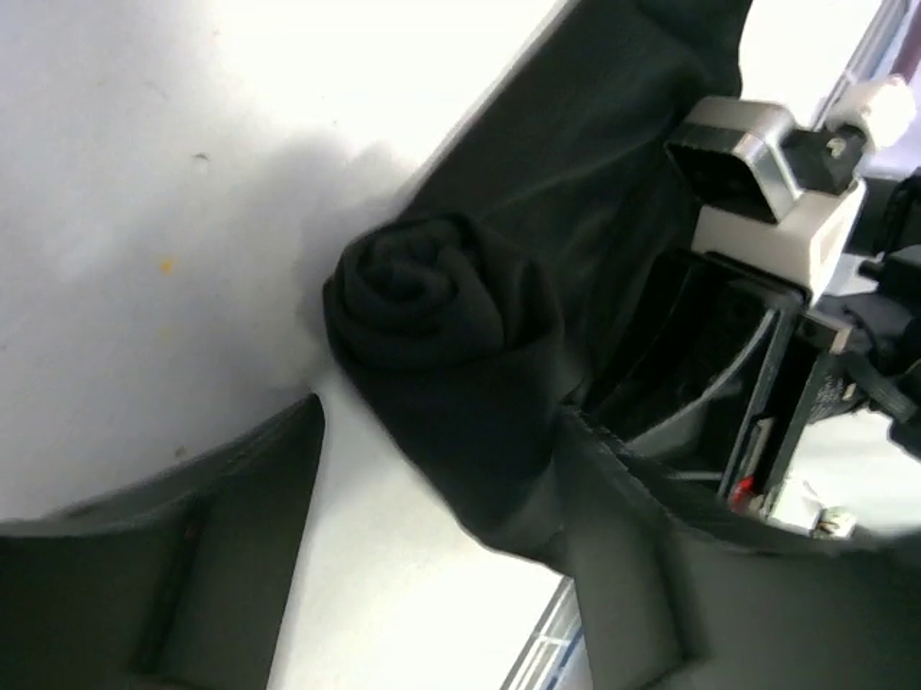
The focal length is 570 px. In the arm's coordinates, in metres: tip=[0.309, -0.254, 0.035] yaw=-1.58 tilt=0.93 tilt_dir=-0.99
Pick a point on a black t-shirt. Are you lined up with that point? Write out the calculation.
Black t-shirt: at (432, 309)
Where the gripper would land if it went straight down: (436, 415)
Error right in the picture: about 0.001 m
Error up in the picture: about 0.029 m
Picture right, in the arm's axes = (cos(yaw), sin(yaw)) = (cos(-1.58), sin(-1.58)) = (-0.009, -1.000)
Picture up, in the arm's axes = (-sin(yaw), cos(yaw)) = (1.000, -0.009)
Move = error right * picture right + error up * picture up = 0.001 * (-0.009, -1.000) + 0.029 * (1.000, -0.009) = (0.029, -0.001) m
Goal = tip + move = (0.309, -0.254) + (0.029, -0.001) = (0.338, -0.255) m
Distance to move = sqrt(0.029^2 + (-0.001)^2) = 0.029 m
Lined up (within 0.02 m)? 0.029 >= 0.02, so no
